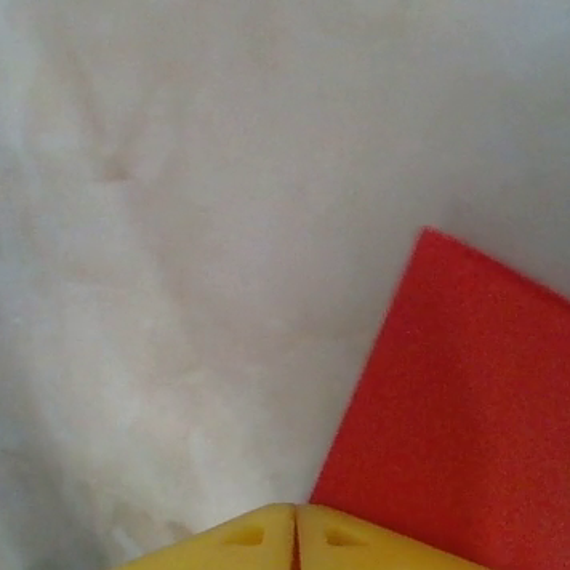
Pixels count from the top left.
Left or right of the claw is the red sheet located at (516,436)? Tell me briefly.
From what I can see, right.
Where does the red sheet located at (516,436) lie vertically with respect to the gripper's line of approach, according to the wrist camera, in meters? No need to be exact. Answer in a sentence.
Offset is 0.03m up.
